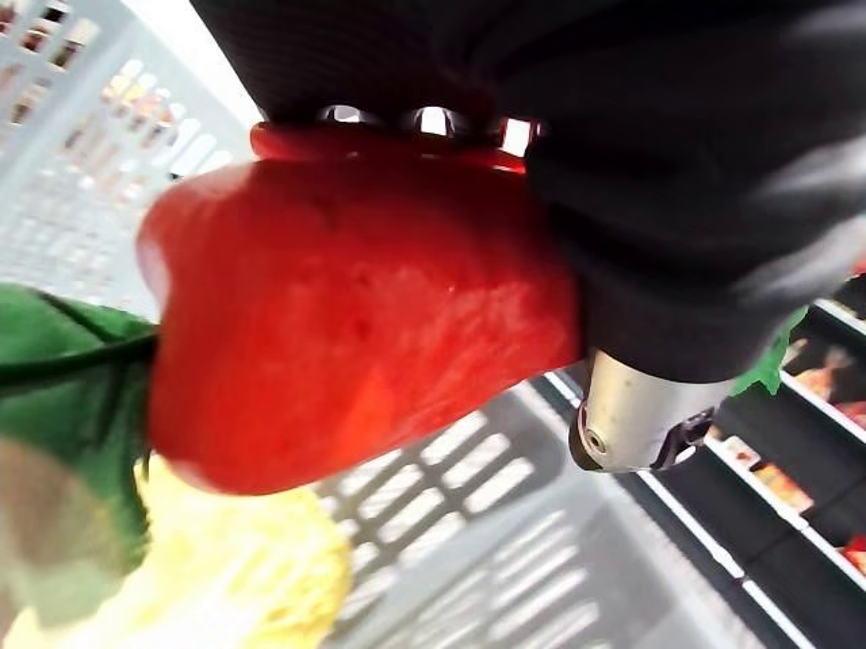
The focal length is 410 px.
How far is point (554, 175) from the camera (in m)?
0.06
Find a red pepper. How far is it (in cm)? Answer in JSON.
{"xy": [356, 287], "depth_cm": 5.7}
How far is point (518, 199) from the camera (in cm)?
7.3
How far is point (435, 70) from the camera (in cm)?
6.3
